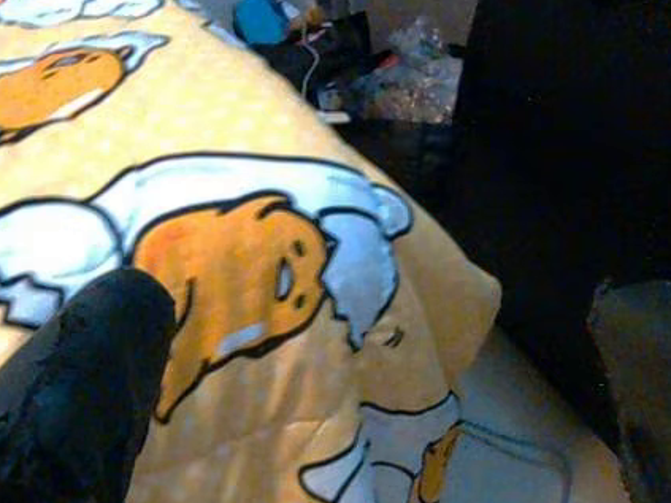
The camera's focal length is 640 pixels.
**How far is the surface at [2, 451] from where the picture was taken?**
6.1 centimetres

**How far is the surface at [647, 456] from where the picture was taken?**
8.4 centimetres

**How far is the surface at [61, 57] from where the picture was taken?**
57.8 centimetres

**How far is the surface at [265, 392] from where the picture was taken?**
46.6 centimetres

